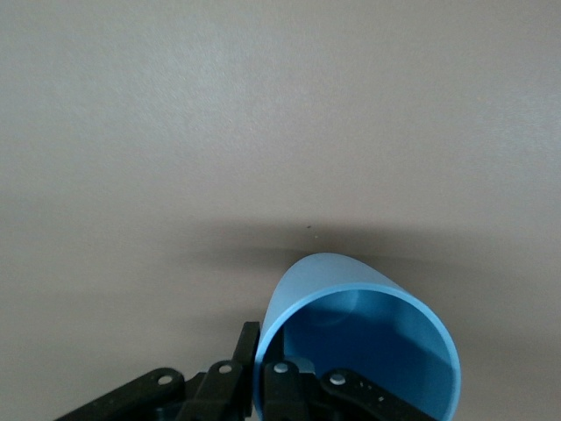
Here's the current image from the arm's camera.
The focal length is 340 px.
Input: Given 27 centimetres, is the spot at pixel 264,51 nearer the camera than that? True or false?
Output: True.
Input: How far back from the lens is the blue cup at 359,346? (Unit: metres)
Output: 0.192
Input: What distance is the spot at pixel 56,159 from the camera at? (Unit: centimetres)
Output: 20.2
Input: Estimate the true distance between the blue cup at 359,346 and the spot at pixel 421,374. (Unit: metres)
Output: 0.049
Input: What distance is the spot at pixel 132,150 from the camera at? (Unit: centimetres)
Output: 20.3
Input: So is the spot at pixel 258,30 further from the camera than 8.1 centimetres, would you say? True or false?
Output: True.
